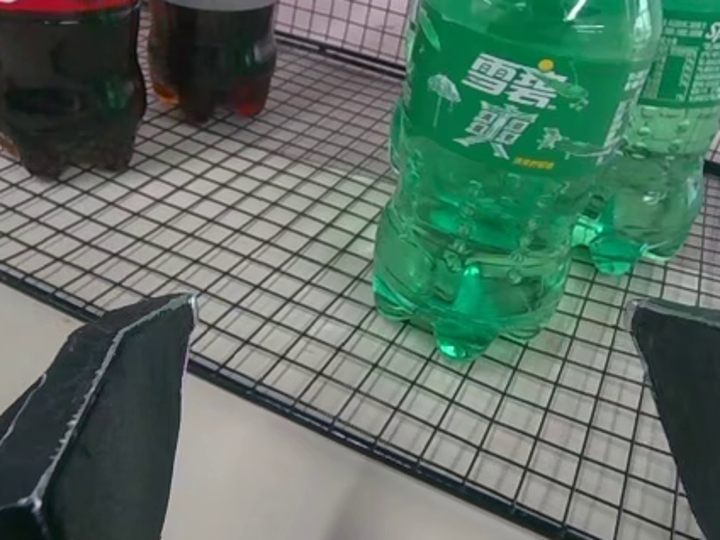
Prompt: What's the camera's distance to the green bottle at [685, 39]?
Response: 220 mm

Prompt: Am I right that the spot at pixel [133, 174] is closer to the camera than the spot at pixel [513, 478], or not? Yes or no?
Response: No

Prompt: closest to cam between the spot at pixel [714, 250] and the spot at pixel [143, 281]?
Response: The spot at pixel [143, 281]

